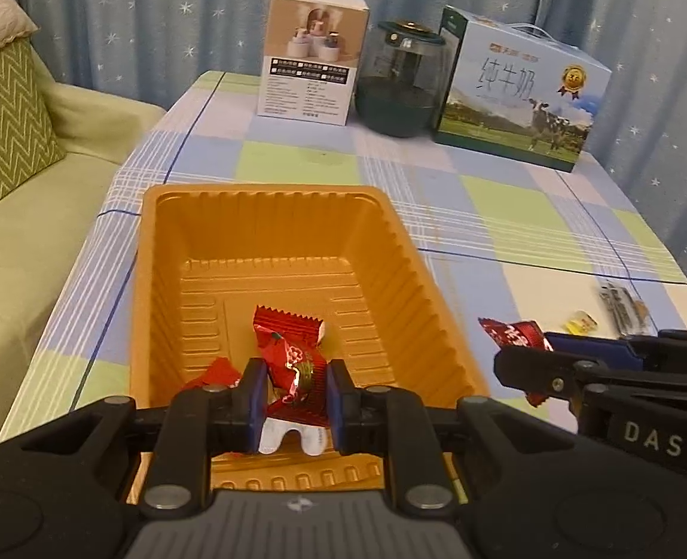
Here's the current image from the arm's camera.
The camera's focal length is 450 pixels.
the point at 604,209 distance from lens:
638 millimetres
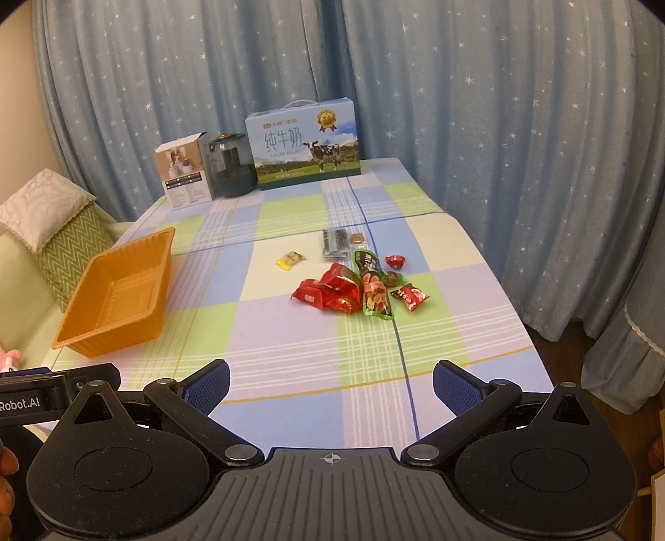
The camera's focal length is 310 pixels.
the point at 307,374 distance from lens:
350 millimetres
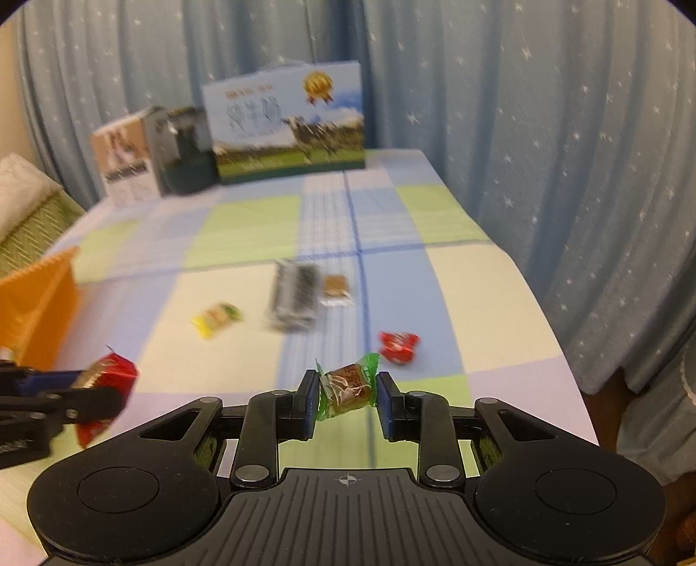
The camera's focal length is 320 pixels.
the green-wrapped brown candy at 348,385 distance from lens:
135 millimetres
